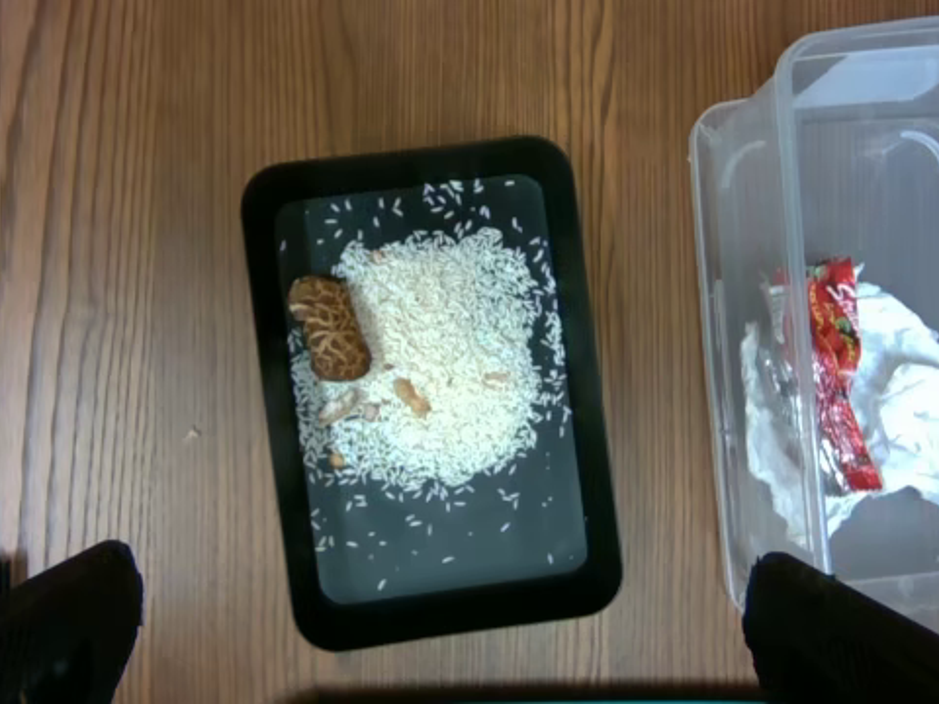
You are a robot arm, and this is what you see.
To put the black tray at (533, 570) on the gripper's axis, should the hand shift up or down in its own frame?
down
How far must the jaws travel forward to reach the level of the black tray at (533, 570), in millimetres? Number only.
224
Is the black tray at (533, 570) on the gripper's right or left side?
right
